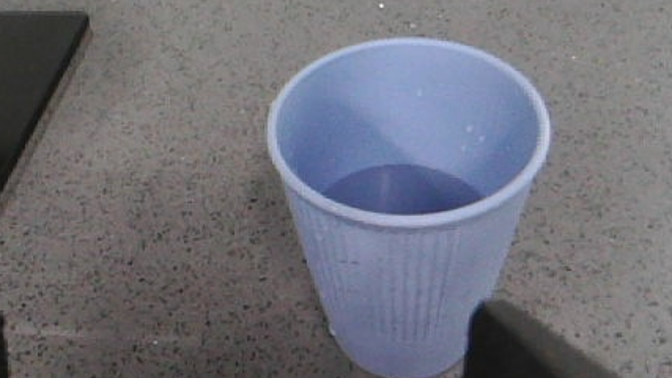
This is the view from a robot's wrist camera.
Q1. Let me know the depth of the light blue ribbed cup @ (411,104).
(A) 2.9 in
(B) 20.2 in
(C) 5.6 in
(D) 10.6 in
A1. D

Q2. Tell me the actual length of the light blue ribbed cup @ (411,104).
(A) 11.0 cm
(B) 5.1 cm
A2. A

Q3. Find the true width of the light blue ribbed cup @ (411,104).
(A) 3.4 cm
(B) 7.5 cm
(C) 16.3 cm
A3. B

